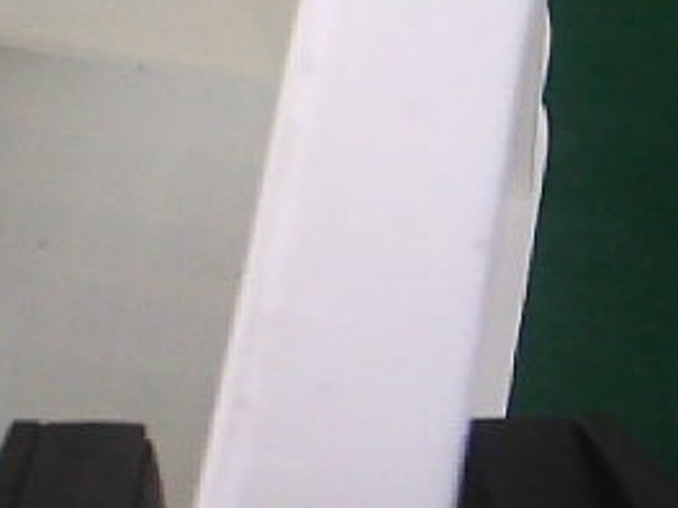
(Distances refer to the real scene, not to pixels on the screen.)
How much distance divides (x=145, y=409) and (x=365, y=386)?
24.0 cm

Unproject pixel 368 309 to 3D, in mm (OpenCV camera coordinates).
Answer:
(2, 4, 96)

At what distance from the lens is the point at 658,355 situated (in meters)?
0.401

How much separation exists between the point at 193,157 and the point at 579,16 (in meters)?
0.183

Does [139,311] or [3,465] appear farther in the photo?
[139,311]

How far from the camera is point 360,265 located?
0.097 metres

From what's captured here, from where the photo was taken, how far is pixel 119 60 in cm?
31.3

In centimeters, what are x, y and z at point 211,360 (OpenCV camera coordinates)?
(-3.4, 2.8, 33.9)

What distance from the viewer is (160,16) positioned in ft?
0.941

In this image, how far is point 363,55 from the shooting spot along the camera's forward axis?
101 mm

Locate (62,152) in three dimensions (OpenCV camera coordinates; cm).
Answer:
(-7.2, -2.7, 33.0)

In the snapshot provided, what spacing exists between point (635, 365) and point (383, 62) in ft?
1.036

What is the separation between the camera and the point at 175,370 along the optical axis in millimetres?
331

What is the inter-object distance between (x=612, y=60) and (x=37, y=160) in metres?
0.216

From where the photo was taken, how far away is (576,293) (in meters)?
0.411

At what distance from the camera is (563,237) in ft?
1.376

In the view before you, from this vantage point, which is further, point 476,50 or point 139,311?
point 139,311

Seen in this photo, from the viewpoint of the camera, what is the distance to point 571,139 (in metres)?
0.434
